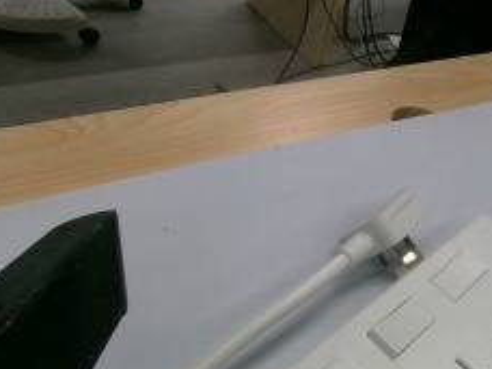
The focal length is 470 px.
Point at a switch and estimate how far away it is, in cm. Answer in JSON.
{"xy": [402, 326], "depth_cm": 18.7}
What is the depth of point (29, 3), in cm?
150.9
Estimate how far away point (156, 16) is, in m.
1.816
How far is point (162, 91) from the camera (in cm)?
144.8
